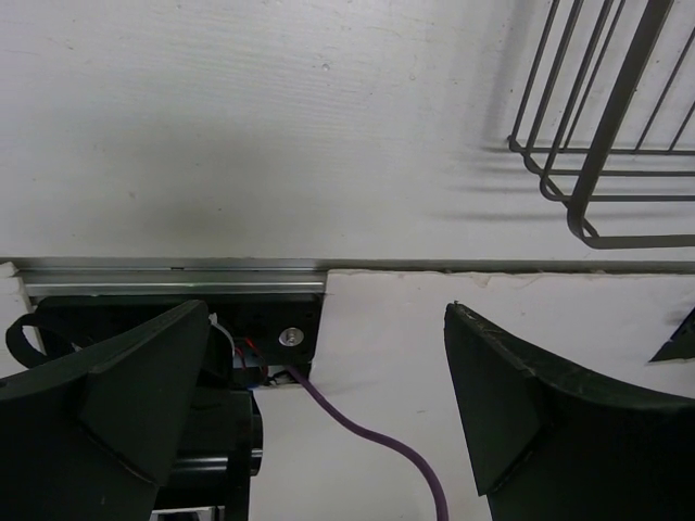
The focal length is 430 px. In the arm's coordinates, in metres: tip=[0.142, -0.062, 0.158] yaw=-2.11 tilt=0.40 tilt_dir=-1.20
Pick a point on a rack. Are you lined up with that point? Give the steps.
Rack: at (606, 118)
Spot straight below the gripper: (274, 166)
Offset right in the image ≈ 0.131 m
Offset up in the image ≈ 0.050 m
Image right, in the arm's axes = (cos(yaw), sin(yaw)) = (cos(-2.11), sin(-2.11)) = (-0.513, -0.858)
Image up, in the arm's axes = (-sin(yaw), cos(yaw)) = (0.858, -0.513)
Move = offset right × image right + offset up × image up = 0.131 × (-0.513, -0.858) + 0.050 × (0.858, -0.513) = (-0.024, -0.138) m
Target = tip + move = (0.142, -0.062) + (-0.024, -0.138) = (0.118, -0.200) m
Distance to move = √((-0.024)² + (-0.138)²) = 0.140 m
Lined up (within 0.02 m)? 0.140 ≥ 0.02, so no
